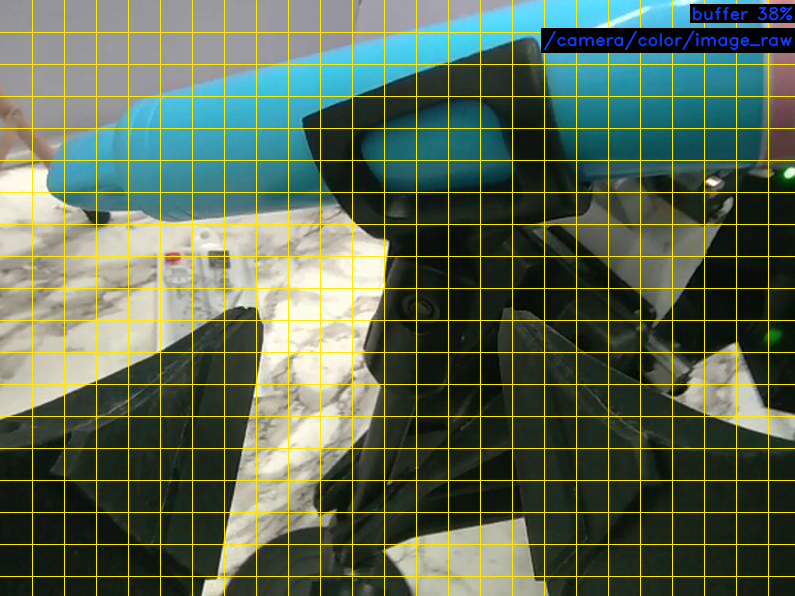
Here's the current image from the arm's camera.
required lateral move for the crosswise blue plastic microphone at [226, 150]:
left
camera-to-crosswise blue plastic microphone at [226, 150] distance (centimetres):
12.3
